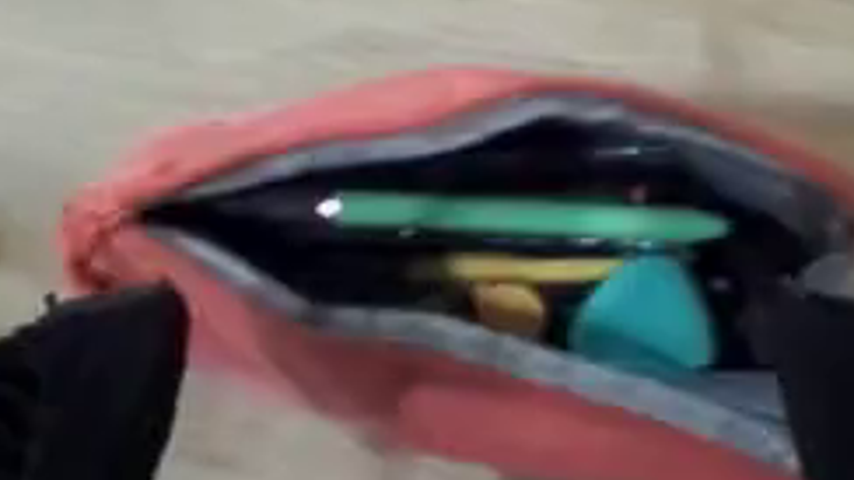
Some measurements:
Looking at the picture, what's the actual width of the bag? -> Roughly 10.5 cm
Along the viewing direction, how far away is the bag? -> Roughly 32.6 cm
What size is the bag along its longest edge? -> Roughly 18.0 cm
